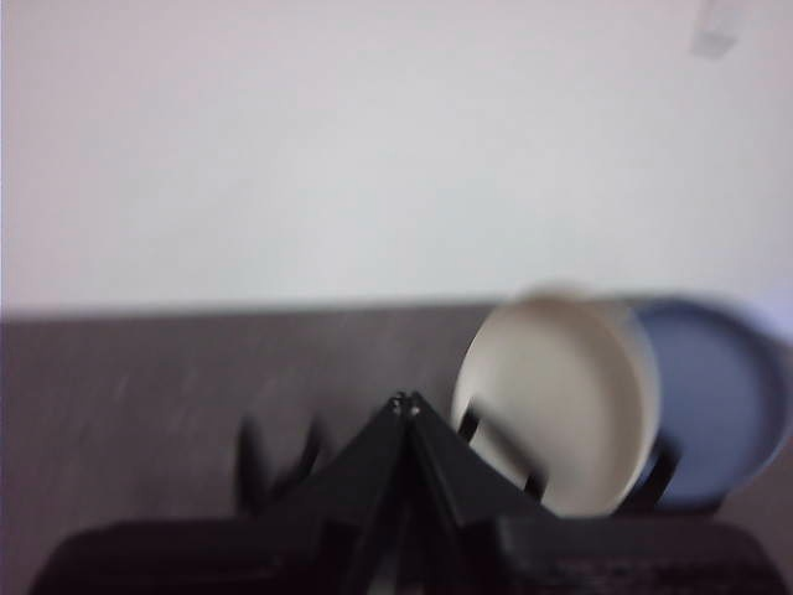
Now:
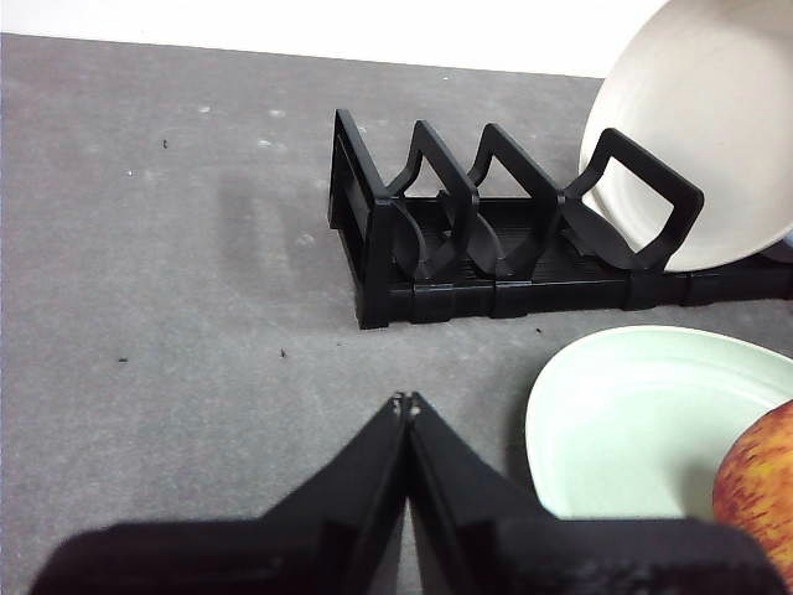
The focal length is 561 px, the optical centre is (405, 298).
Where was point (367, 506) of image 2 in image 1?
on the gripper
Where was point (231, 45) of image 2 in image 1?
[148, 307]
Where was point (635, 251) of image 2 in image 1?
hidden
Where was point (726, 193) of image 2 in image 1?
[566, 465]
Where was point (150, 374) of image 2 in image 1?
out of view
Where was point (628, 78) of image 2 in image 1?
[484, 356]
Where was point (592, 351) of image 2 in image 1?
out of view
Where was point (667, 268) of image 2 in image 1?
hidden
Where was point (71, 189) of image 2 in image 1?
out of view
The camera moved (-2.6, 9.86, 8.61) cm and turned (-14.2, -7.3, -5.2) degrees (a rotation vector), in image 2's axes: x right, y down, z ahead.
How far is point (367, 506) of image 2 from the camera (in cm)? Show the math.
Same point in image 1: it moves with the camera, so can't triangulate
Estimated depth ≈ 8.2 cm
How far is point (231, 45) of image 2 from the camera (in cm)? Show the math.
Same point in image 1: (148, 307)
Lens distortion: small
Without the rotation = (148, 307) rotated by (14.2, 7.3, 5.2) degrees = (230, 149)
Disparity in y = 149 - 45 = 104 px
Pixels from centre = 149 - 298 = -149 px
Depth = (focal length × move down - pixels from centre × move ahead) / disparity = (561 × 9.86 - (-149) × 8.61) / 104 = (5531.46 - (-1282.89)) / 104 = 6814.35 / 104 = 65.5 cm
